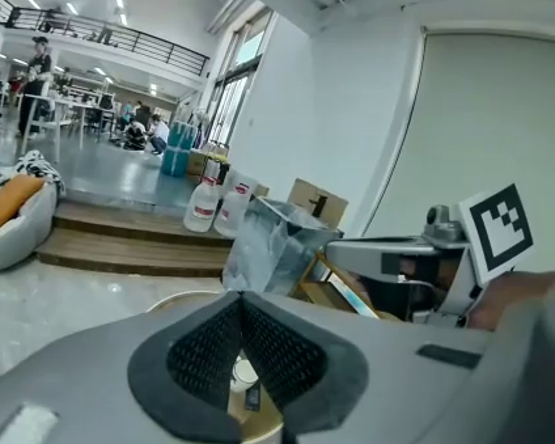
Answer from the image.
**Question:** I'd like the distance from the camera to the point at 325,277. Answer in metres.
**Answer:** 1.416

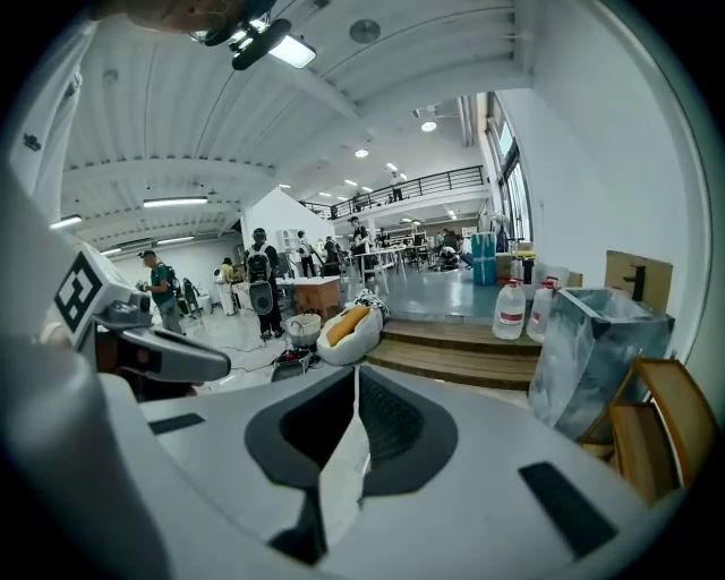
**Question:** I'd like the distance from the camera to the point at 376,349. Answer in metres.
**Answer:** 1.665

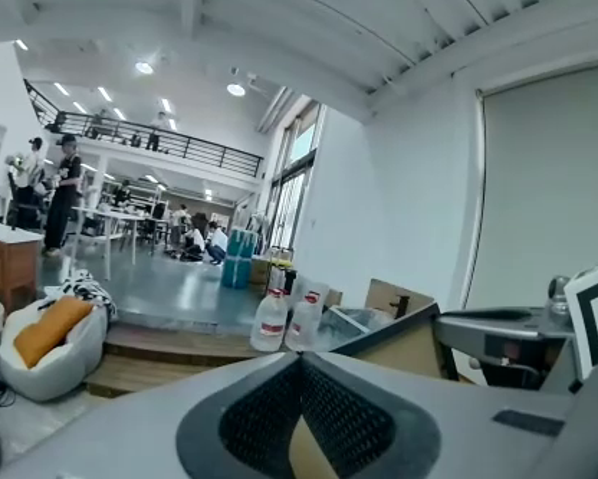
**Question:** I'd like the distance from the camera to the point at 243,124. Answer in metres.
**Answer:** 6.853

